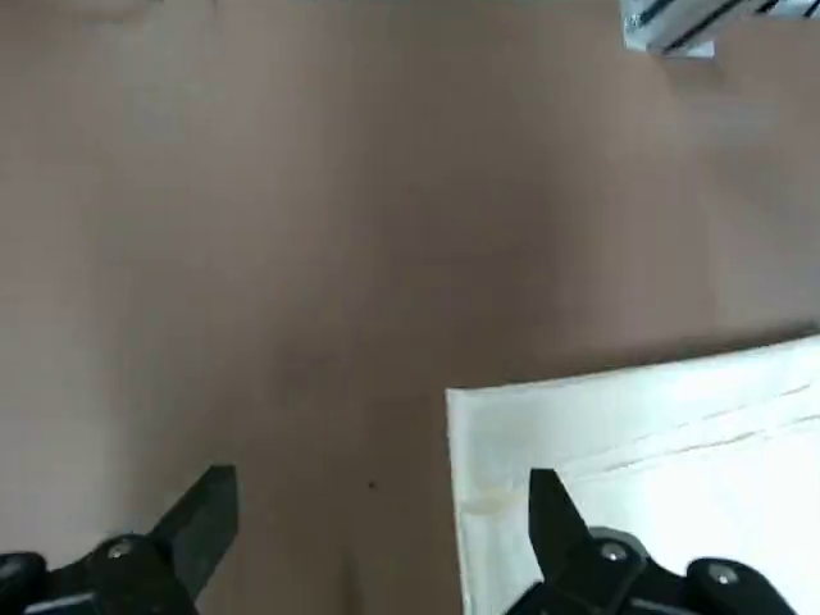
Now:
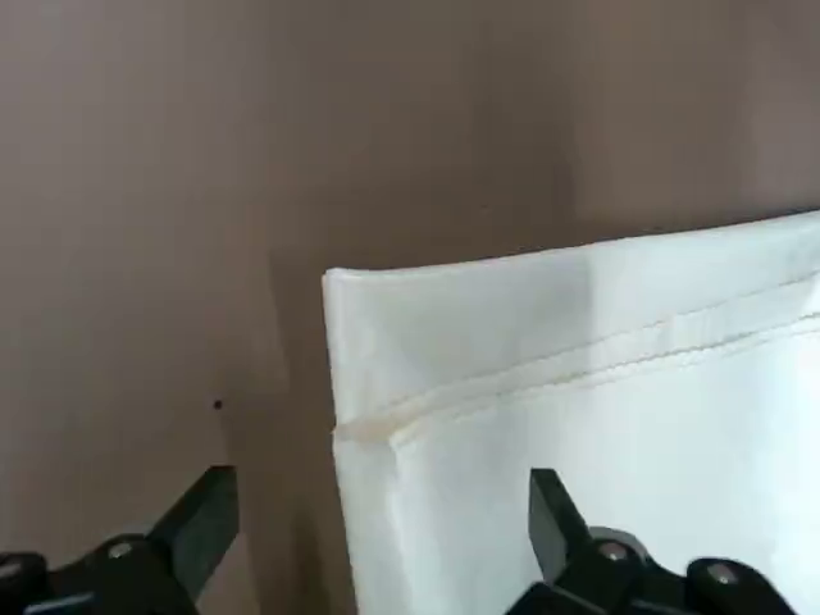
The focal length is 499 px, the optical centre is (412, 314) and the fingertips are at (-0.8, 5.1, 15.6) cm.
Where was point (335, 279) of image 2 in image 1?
[450, 393]
